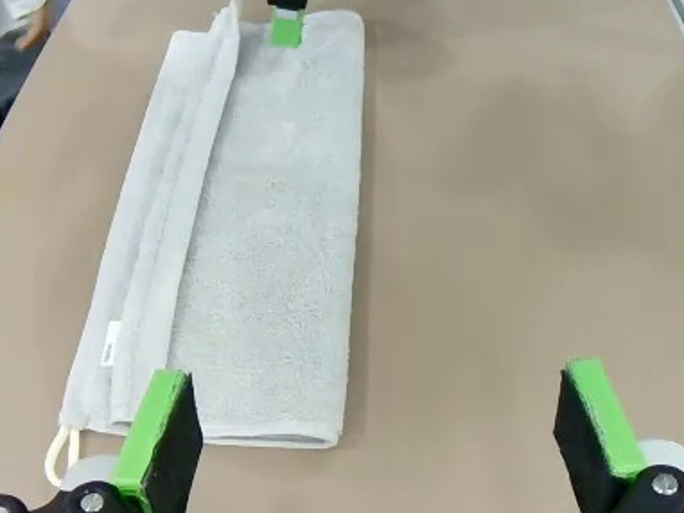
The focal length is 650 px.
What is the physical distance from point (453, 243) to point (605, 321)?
0.108 m

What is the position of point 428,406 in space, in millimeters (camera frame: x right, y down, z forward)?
(47, 84, 353)

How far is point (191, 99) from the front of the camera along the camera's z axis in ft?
1.618

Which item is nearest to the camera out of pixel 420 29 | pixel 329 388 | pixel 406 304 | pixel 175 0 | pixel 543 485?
pixel 543 485

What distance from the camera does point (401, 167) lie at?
44.6cm

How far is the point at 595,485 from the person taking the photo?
0.106 metres

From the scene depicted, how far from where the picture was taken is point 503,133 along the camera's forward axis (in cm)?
45.8

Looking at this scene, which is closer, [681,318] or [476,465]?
[476,465]

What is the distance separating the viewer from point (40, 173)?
465 mm

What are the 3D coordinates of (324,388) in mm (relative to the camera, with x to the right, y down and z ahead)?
(-10, 74, 361)

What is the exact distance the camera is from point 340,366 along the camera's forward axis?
1.206ft

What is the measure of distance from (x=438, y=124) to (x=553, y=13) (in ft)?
0.598

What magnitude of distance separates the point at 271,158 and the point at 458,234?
0.142m

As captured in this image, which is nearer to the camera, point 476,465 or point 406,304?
point 476,465

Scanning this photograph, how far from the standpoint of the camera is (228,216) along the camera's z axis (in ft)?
1.413

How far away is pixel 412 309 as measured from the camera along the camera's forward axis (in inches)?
15.22

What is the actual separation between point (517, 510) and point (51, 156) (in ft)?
1.358

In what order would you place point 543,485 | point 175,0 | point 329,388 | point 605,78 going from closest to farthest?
point 543,485 → point 329,388 → point 605,78 → point 175,0

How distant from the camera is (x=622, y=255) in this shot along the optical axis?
1.301 feet

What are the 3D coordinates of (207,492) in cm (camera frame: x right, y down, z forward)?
(-7.3, 12.8, 33.3)

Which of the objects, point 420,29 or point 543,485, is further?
point 420,29

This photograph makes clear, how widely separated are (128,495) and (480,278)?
0.321 m

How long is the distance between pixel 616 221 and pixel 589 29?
211mm
